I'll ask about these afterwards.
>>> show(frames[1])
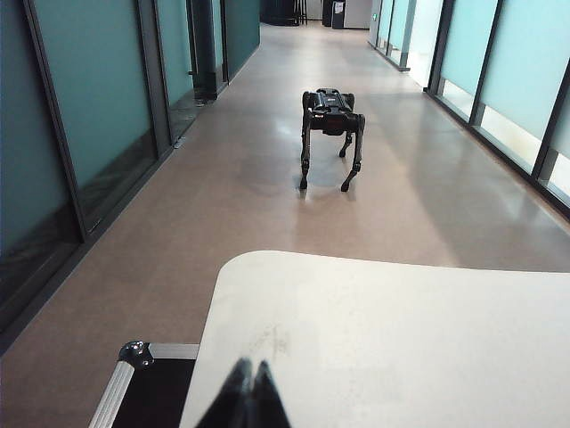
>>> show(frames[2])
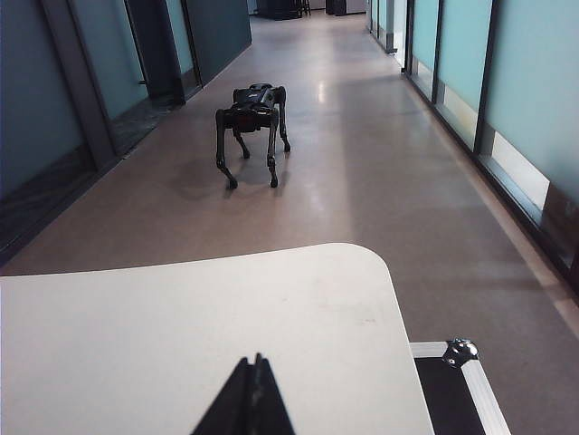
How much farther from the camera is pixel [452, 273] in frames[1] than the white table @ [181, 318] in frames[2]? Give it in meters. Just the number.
0.06
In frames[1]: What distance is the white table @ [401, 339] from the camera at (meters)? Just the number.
0.32
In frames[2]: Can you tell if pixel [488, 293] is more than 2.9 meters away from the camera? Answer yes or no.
No
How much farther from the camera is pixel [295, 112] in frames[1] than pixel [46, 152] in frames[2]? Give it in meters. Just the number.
1.61
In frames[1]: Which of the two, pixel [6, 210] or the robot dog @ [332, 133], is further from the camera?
robot dog @ [332, 133]
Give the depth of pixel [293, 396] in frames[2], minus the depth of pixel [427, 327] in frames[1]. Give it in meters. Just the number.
-0.07
